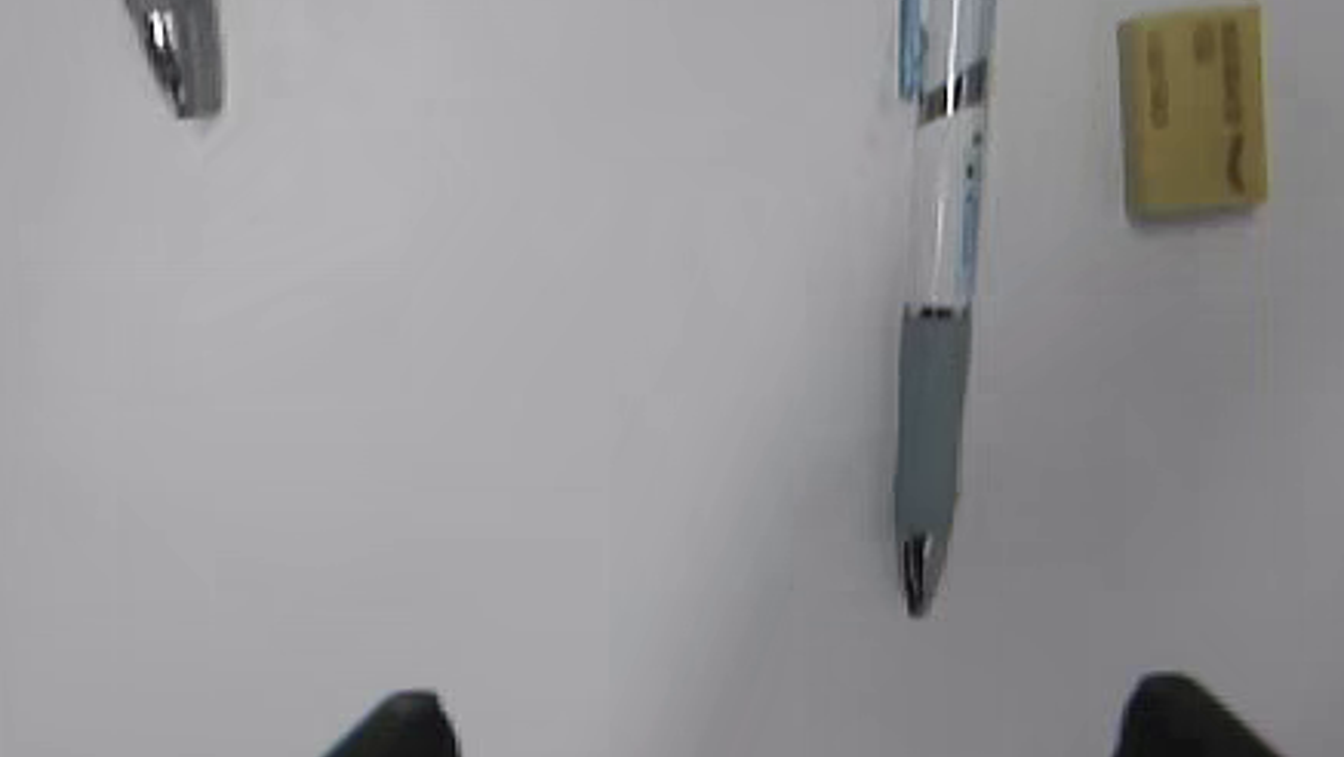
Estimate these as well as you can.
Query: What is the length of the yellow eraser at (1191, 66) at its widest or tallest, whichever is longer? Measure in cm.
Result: approximately 3.2 centimetres
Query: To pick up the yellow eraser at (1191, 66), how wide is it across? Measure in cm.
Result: approximately 2.2 centimetres
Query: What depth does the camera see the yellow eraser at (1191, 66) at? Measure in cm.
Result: approximately 24.3 centimetres
